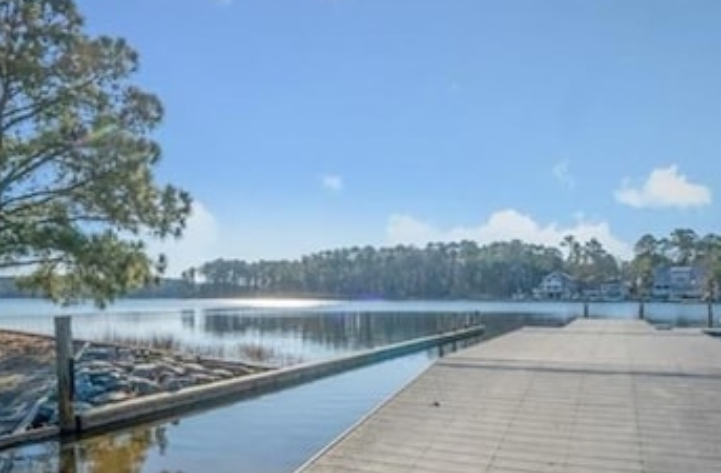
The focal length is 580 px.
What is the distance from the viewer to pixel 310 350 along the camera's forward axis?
16.8 metres

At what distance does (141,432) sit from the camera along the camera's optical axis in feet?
24.3

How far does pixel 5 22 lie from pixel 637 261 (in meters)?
68.9

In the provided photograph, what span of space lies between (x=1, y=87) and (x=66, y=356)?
29.3 ft

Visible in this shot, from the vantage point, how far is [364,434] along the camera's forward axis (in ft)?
14.8

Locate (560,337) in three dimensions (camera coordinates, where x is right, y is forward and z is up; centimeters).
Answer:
(389, 1088, -200)

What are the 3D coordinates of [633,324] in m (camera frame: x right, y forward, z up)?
(7.38, 15.08, -2.43)

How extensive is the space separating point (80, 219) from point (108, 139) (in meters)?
1.82

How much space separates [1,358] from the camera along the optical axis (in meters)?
11.4

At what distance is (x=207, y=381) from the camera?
10233 millimetres

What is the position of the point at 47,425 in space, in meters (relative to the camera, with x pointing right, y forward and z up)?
(-3.75, 6.89, -2.31)

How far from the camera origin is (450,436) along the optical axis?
445 centimetres

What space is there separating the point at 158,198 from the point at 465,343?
36.1 feet

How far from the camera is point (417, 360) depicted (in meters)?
15.3

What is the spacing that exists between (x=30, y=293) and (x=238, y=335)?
31.7ft

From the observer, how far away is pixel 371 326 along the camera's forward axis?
26504 mm

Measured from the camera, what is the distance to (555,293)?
74.4 metres

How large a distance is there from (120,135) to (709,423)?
1234cm
